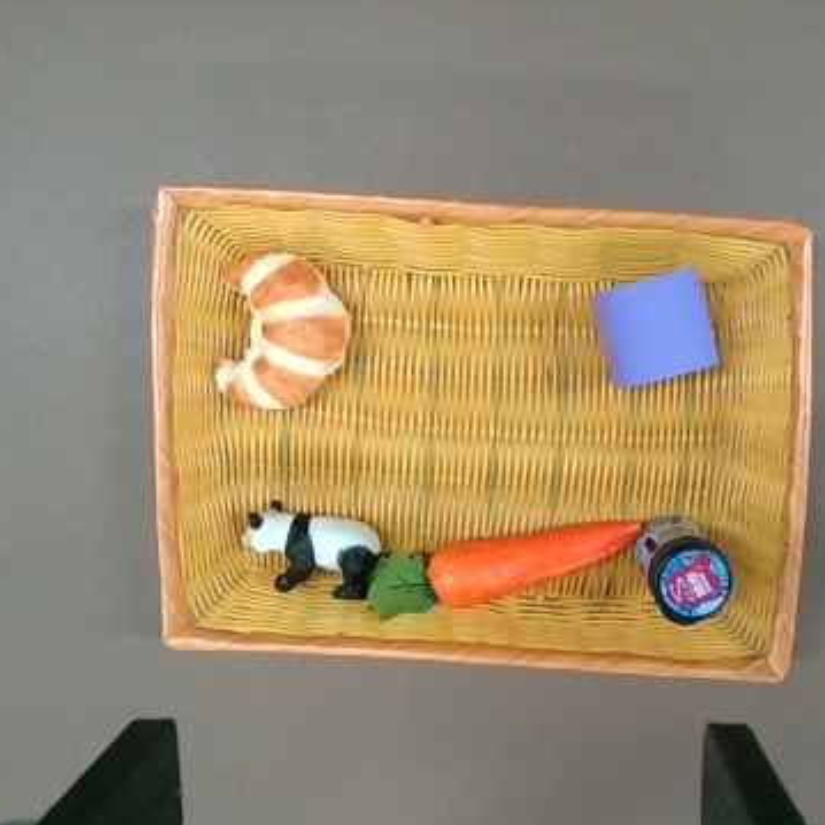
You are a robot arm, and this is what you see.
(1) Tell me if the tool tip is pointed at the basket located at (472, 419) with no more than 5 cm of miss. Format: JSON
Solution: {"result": true}
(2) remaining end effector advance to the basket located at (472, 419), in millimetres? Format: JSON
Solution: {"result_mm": 441}
